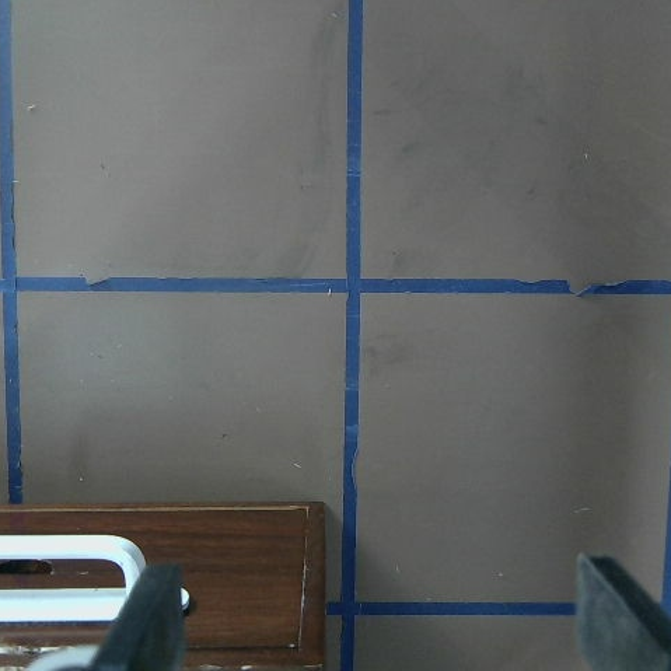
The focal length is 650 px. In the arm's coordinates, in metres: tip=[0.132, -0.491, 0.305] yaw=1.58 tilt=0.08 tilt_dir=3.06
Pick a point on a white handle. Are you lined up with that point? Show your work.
White handle: at (94, 604)
Spot straight below the gripper: (344, 406)
Gap right in the picture ≈ -0.124 m
Gap up in the picture ≈ -0.071 m
Picture right, in the arm's axes = (cos(yaw), sin(yaw)) = (cos(1.58), sin(1.58)) = (-0.009, 1.000)
Picture up, in the arm's axes = (-sin(yaw), cos(yaw)) = (-1.000, -0.009)
Move = gap right * picture right + gap up * picture up = -0.124 * (-0.009, 1.000) + (-0.071) * (-1.000, -0.009) = (0.072, -0.123) m
Goal = tip + move = (0.132, -0.491) + (0.072, -0.123) = (0.204, -0.614) m
Distance to move = sqrt(0.072^2 + (-0.123)^2) = 0.143 m
Lined up (within 0.02 m)? 0.143 >= 0.02, so no
